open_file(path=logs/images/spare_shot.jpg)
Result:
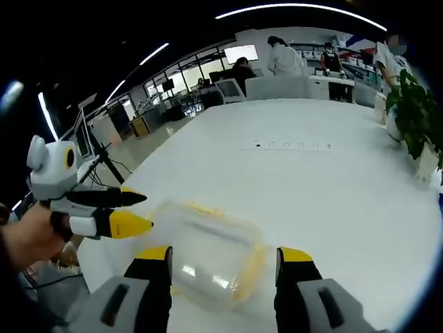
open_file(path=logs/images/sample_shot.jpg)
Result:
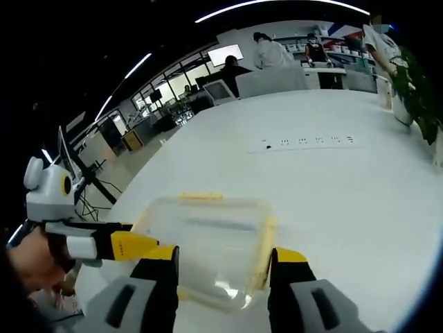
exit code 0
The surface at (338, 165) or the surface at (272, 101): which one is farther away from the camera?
surface at (272, 101)
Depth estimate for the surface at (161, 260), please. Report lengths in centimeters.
7.9
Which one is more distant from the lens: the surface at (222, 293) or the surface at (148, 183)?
surface at (148, 183)
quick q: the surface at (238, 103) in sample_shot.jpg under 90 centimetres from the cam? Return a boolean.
true
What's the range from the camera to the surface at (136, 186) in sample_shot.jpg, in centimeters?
44.0
